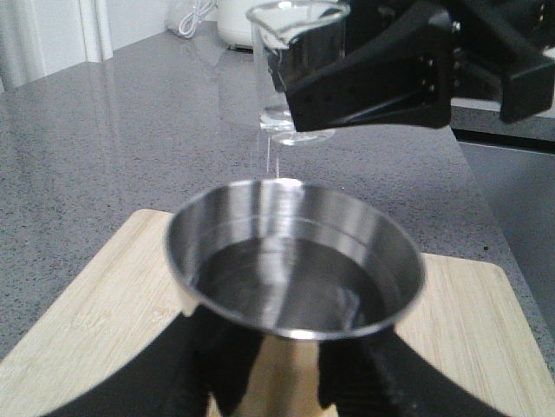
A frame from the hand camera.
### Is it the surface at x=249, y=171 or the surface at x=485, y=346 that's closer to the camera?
surface at x=485, y=346

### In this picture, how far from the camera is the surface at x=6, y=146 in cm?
45.3

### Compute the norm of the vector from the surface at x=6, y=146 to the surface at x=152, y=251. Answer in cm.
27.2

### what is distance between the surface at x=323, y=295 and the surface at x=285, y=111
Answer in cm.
13.7

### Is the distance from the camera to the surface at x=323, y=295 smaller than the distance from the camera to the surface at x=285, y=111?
Yes.

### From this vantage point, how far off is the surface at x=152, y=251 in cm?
29.1

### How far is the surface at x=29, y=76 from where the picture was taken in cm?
68.3

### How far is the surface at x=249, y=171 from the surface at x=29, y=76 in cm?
46.0

